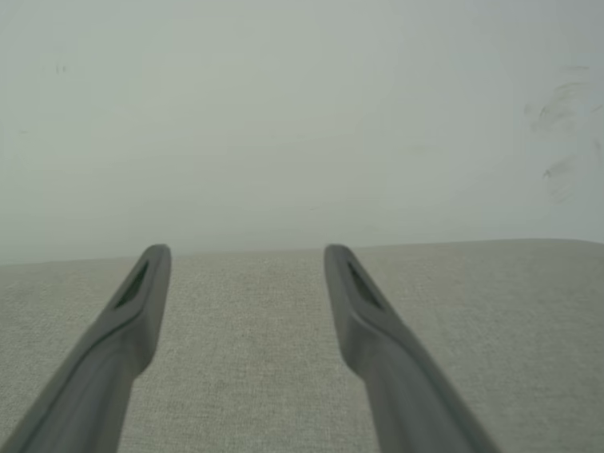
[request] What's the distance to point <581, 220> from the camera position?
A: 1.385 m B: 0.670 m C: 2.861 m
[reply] B
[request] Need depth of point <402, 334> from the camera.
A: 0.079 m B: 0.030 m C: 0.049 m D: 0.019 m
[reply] A
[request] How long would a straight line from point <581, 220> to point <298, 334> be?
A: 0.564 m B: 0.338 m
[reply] A
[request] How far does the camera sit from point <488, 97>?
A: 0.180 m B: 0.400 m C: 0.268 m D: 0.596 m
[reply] D
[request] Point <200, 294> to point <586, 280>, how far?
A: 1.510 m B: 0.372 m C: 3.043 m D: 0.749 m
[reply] B
